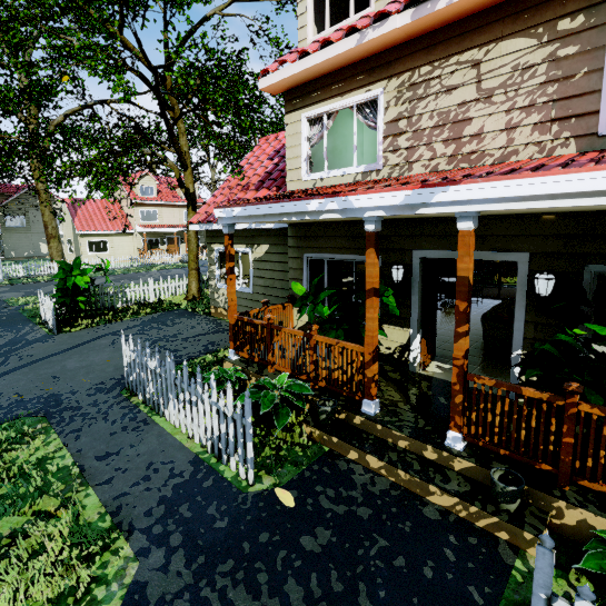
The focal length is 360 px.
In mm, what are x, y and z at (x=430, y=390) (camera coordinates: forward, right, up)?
(5962, 2063, -1404)

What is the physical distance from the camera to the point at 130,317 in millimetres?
12569

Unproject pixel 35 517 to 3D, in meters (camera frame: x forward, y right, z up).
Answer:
(4.06, -3.04, -2.41)

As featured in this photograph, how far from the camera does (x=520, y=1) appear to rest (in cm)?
468

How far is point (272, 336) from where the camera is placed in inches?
258

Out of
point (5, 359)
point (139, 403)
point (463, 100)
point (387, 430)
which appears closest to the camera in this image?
point (387, 430)

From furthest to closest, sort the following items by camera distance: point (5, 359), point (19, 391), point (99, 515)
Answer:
point (5, 359), point (19, 391), point (99, 515)

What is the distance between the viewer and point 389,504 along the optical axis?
418 centimetres

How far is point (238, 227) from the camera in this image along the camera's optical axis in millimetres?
10244

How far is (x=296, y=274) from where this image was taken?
837cm

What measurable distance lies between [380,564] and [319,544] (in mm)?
600

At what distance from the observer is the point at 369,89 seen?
250 inches

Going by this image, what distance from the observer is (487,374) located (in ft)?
21.6

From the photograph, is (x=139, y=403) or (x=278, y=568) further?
(x=139, y=403)

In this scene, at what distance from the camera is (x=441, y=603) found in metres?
3.17

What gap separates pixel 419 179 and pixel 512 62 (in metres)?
2.10

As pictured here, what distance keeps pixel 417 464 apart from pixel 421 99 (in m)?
5.49

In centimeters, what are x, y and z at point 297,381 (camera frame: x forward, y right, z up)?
(568, -10, -122)

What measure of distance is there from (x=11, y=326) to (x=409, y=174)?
13863mm

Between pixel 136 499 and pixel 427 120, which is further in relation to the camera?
pixel 427 120

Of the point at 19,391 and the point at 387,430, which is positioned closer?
the point at 387,430

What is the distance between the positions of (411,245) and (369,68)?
3.31 metres

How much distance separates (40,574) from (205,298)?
12.1 m
